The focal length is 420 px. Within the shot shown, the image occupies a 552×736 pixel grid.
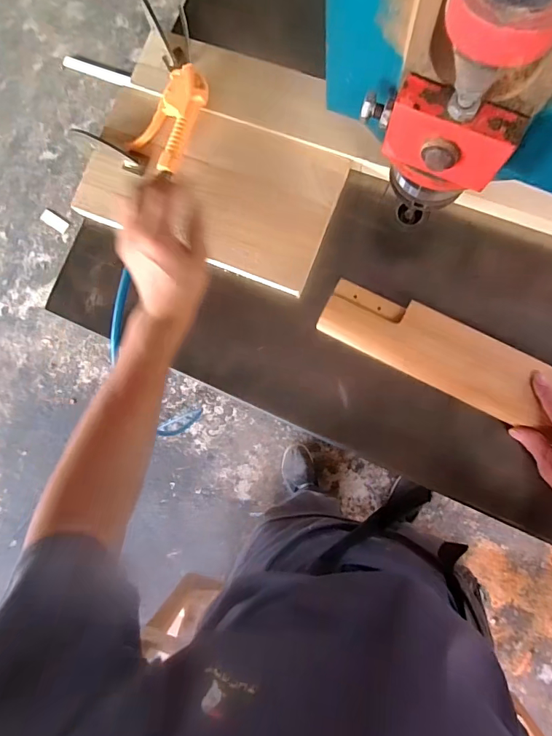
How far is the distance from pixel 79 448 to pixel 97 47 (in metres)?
1.88

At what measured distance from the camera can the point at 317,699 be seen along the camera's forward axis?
10.27 inches

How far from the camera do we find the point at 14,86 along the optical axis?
170.7cm

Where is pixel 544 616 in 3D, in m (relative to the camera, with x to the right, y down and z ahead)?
(0.865, 0.802, 1.306)

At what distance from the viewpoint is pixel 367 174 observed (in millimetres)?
530

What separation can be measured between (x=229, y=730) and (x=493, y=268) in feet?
1.73

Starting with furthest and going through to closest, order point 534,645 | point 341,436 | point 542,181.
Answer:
point 534,645 → point 341,436 → point 542,181

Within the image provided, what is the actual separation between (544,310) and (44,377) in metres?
1.60

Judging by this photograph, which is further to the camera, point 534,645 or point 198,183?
point 534,645

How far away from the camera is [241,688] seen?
26.6 centimetres

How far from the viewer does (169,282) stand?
1.403ft

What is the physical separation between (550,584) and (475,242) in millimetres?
1328

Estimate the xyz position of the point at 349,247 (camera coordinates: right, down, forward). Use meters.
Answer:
(0.100, -0.162, 0.566)

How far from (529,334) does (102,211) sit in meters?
0.57

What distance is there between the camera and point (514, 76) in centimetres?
19.9

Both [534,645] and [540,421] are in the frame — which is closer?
[540,421]

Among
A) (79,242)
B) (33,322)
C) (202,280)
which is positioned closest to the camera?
(202,280)

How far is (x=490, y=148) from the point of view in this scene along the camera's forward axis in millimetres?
212

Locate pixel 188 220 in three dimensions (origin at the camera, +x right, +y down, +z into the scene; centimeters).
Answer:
(-9.0, -15.2, 43.9)

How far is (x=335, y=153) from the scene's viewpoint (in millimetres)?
509

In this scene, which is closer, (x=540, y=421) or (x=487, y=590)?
(x=540, y=421)

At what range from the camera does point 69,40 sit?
163.9cm

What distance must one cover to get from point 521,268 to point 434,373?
0.17 metres
